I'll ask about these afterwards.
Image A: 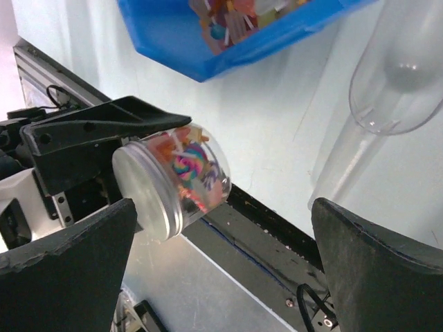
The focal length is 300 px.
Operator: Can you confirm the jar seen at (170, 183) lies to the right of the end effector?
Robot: No
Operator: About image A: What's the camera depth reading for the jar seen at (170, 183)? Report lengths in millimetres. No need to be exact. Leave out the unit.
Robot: 210
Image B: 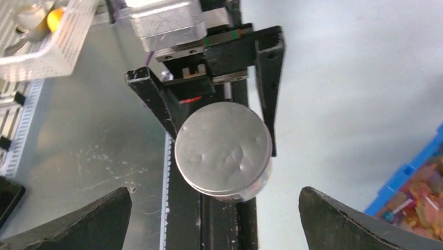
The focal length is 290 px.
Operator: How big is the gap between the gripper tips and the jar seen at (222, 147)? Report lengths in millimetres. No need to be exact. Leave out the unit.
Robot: 96
